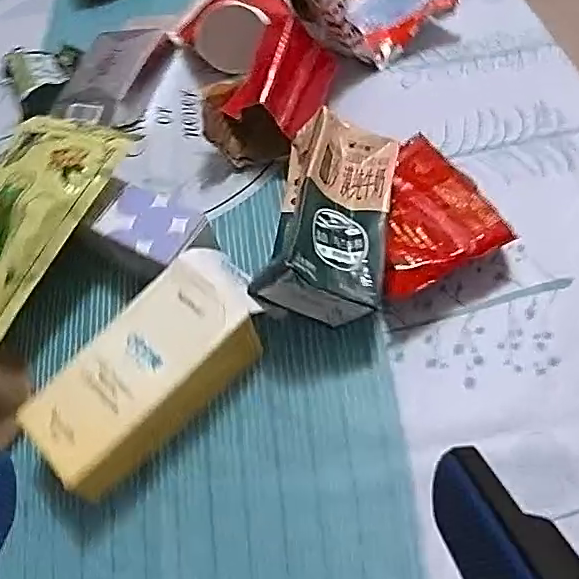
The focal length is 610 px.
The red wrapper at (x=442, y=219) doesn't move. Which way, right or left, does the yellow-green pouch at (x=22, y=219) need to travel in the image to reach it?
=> Right
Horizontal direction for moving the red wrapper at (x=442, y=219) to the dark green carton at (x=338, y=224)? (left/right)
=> Left
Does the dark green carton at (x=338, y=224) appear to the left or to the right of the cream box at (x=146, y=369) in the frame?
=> Right
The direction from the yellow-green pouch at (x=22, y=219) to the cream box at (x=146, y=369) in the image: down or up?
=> Down
